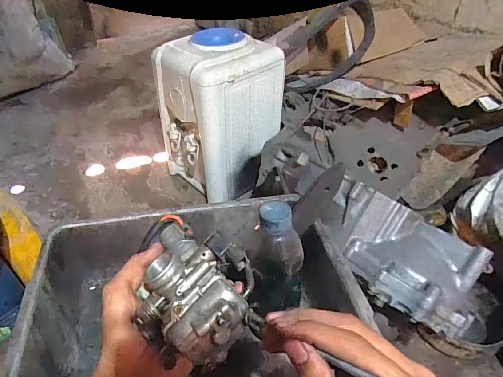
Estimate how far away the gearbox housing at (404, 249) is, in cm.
63.7
